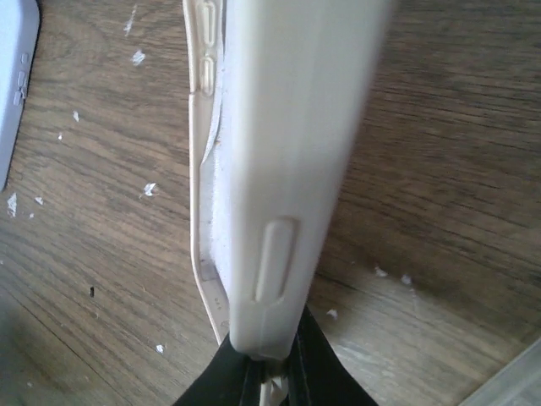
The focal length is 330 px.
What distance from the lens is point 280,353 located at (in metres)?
0.070

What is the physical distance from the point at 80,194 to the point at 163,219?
0.245ft

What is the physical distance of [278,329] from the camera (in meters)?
0.065

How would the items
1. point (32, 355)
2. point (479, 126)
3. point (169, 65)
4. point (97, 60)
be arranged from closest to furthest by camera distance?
1. point (479, 126)
2. point (169, 65)
3. point (97, 60)
4. point (32, 355)

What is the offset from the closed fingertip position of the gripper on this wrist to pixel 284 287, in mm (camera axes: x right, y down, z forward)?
(1, -20, -38)

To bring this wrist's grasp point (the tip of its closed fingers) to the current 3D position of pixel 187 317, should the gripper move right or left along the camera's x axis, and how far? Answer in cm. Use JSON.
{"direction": "left", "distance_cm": 4.2}

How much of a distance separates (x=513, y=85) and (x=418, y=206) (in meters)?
0.041

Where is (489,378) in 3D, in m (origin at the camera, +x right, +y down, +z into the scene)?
(0.066, 0.053, 0.098)

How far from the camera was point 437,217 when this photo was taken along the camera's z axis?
0.101 meters

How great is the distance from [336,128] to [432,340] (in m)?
0.094

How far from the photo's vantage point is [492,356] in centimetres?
9.7

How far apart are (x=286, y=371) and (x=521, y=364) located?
0.071 metres

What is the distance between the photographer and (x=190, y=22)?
0.449 feet

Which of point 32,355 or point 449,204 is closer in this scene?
point 449,204

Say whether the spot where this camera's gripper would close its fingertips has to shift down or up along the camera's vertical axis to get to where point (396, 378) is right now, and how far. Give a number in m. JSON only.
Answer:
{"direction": "down", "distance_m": 0.026}

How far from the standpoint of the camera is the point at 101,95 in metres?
0.183

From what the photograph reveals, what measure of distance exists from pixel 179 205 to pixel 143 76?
68mm

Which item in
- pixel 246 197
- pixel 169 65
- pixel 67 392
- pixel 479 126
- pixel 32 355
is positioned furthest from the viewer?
pixel 32 355

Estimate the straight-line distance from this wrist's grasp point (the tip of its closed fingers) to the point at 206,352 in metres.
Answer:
0.080

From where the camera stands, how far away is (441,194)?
0.100 meters

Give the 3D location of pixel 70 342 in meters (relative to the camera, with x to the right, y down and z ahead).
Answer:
(-0.137, 0.097, 0.225)

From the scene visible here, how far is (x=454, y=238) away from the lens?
9.9cm

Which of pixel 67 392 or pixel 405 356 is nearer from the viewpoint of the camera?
pixel 405 356

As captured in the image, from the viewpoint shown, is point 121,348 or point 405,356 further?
point 121,348

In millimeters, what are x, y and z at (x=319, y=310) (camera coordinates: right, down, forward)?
(19, 41, 125)

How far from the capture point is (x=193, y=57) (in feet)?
0.454

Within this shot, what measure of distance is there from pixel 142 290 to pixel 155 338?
0.088 feet
